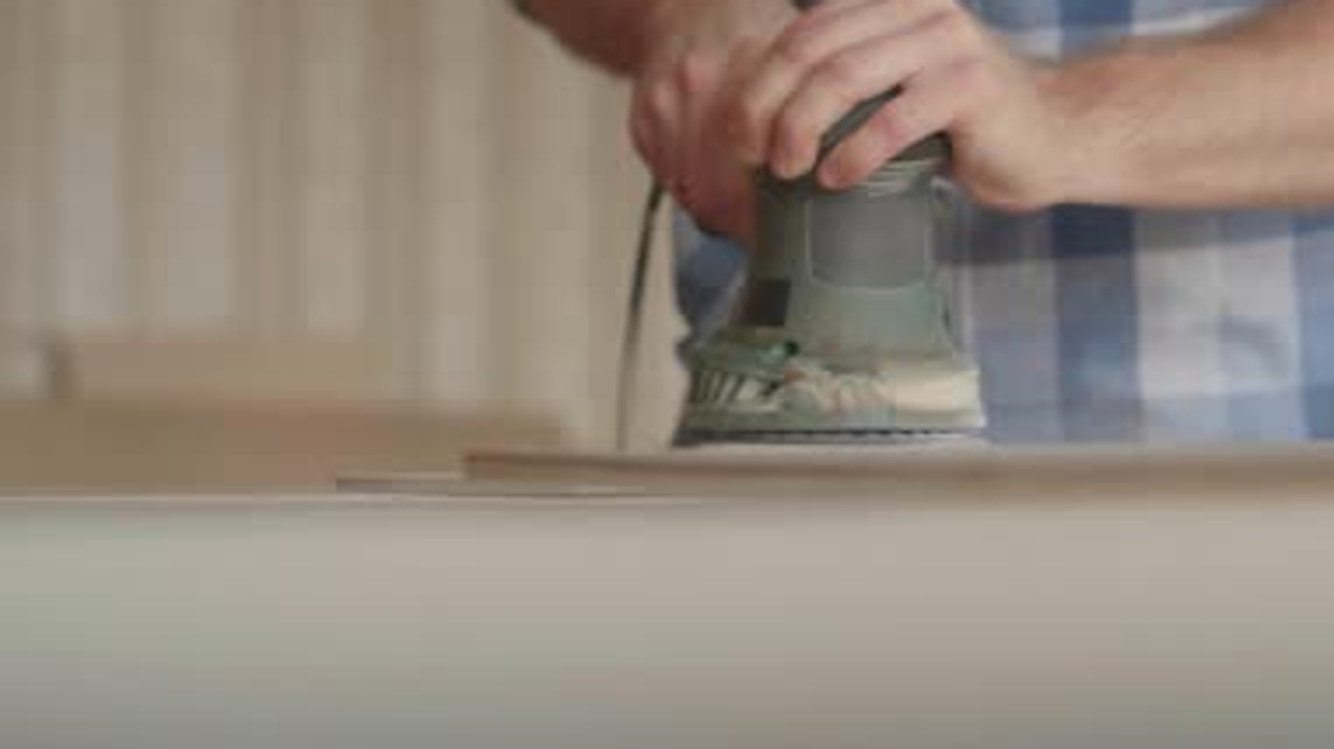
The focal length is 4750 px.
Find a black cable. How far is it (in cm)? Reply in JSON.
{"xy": [635, 316], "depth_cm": 192.0}
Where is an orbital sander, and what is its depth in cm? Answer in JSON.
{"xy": [838, 316], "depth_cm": 163.6}
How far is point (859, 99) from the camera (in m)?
1.645
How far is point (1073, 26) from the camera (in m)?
2.073
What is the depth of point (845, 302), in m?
1.638
